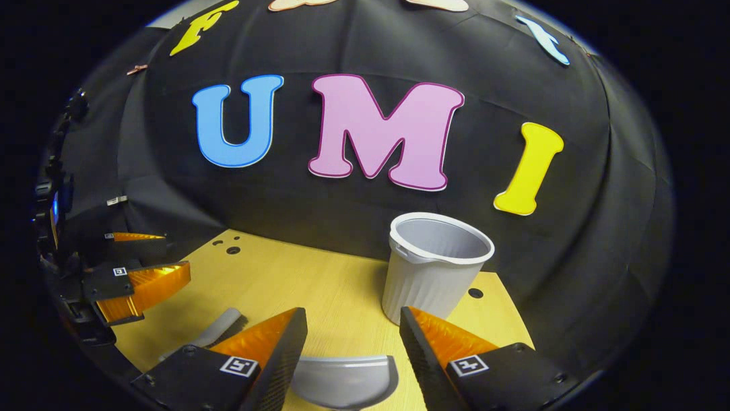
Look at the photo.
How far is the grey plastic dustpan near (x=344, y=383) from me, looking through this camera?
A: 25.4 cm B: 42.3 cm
A
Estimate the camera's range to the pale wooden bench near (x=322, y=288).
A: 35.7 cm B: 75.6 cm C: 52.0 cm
C
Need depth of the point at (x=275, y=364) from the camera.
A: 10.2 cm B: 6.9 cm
B
